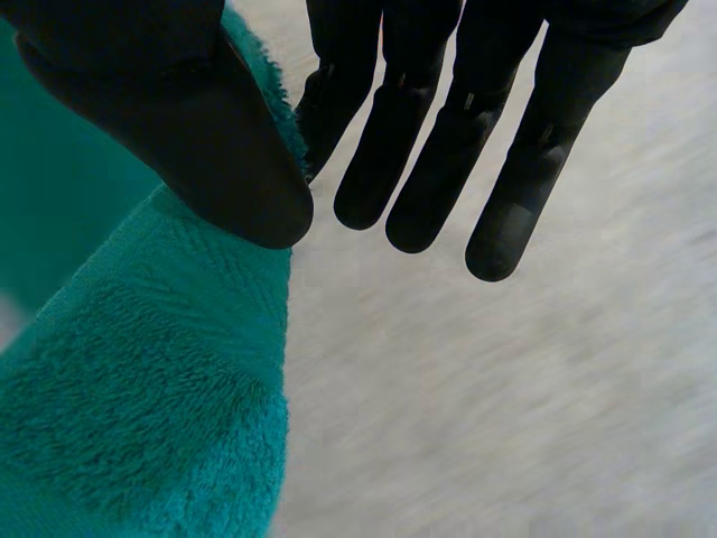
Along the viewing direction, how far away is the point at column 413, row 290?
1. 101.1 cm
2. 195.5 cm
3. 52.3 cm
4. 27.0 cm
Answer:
3. 52.3 cm
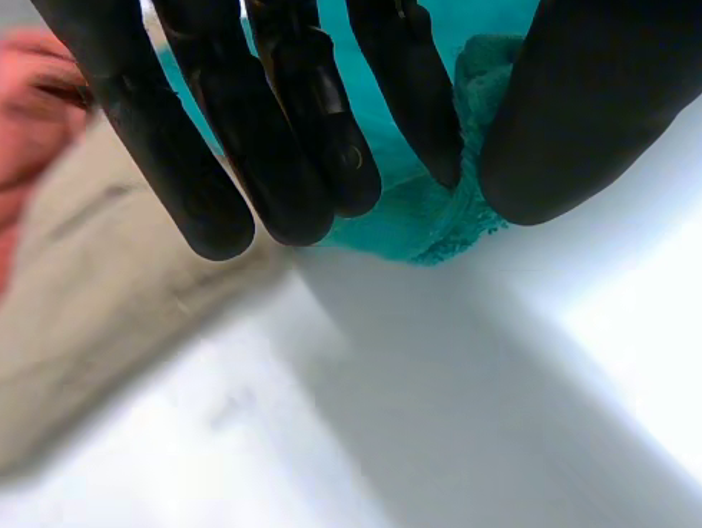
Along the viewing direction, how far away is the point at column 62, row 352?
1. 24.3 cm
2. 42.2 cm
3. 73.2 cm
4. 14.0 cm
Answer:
1. 24.3 cm
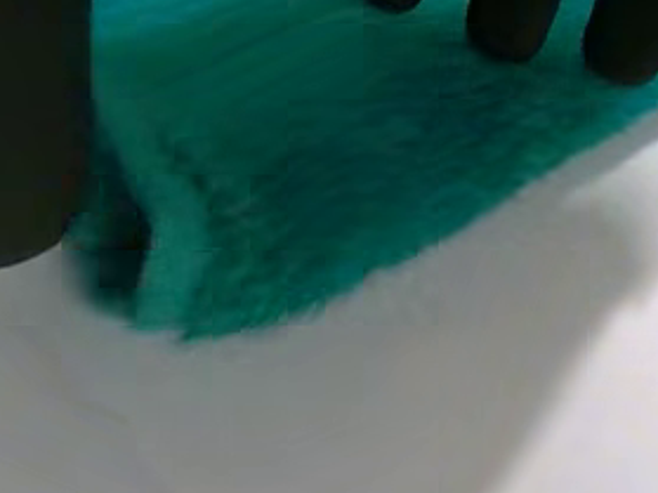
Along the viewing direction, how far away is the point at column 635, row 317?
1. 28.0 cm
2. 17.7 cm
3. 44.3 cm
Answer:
2. 17.7 cm
